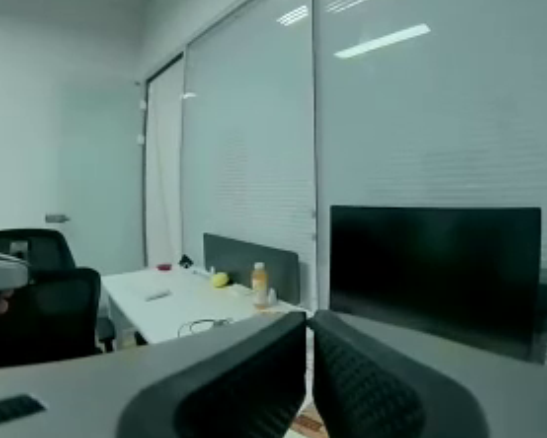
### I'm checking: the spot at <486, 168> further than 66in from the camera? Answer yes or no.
No.

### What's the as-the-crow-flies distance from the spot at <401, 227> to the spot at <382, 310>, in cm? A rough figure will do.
25cm

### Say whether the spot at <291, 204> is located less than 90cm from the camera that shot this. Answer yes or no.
No.

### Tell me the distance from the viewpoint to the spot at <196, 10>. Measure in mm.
1982mm, roughly.

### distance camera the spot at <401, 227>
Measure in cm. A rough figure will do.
Close to 77cm.

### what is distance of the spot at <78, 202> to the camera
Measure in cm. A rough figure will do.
265cm.

